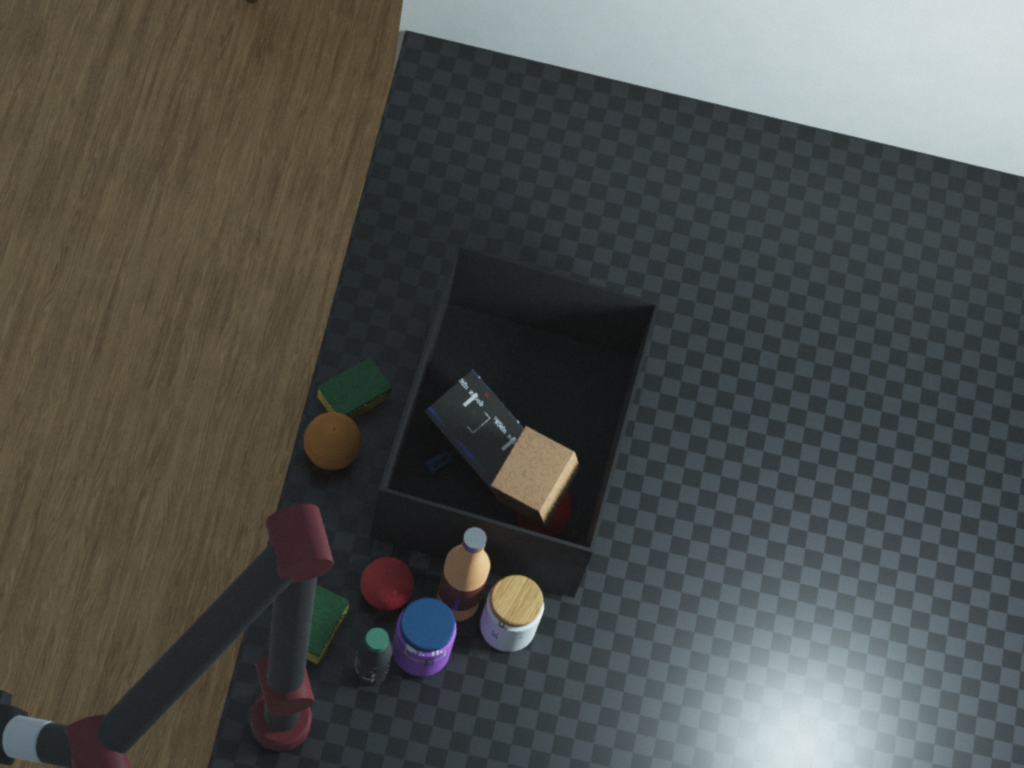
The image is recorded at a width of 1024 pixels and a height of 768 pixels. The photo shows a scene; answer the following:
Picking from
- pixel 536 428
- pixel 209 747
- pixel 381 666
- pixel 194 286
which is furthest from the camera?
pixel 194 286

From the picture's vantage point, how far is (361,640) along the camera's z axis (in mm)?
3078

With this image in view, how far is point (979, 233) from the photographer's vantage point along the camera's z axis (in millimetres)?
3596

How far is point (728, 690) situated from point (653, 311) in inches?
21.43

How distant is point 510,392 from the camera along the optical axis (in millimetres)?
3370

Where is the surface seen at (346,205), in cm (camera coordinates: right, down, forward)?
(-32.6, -35.2, 454.3)

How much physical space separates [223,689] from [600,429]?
107.1 cm

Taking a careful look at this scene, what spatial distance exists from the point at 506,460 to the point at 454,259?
0.32m

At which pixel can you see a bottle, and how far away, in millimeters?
(373, 657), 3062 millimeters

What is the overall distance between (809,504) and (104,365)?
5.111 ft

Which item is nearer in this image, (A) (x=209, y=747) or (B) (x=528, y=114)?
(B) (x=528, y=114)

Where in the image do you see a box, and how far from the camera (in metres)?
[535,476], 3.131 metres

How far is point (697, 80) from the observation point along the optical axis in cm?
359.8

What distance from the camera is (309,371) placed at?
4373mm

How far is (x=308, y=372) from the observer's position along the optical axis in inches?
172.12

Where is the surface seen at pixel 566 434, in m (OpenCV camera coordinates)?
(0.079, 0.073, 3.351)

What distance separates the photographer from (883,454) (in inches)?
133.99

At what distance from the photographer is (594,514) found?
3261 mm

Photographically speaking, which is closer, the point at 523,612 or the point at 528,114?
the point at 523,612
